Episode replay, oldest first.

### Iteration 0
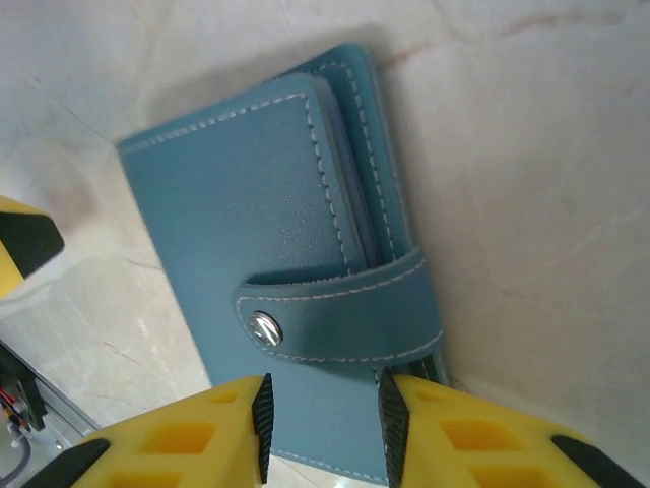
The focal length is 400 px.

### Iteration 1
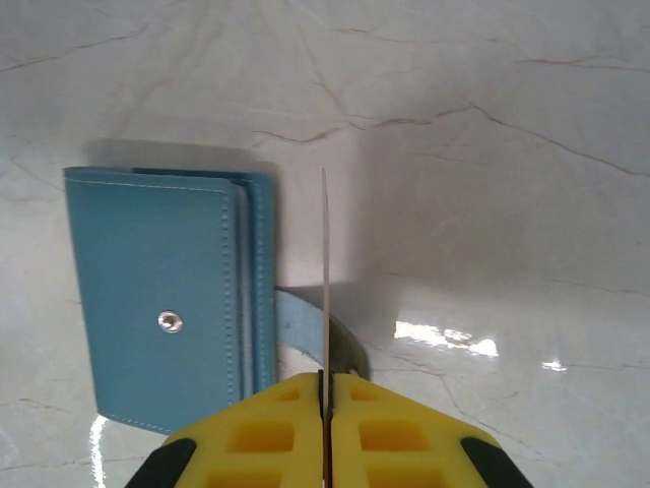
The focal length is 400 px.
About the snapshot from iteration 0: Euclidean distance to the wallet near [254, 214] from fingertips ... 4.5 cm
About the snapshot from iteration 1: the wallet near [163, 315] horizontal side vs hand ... left
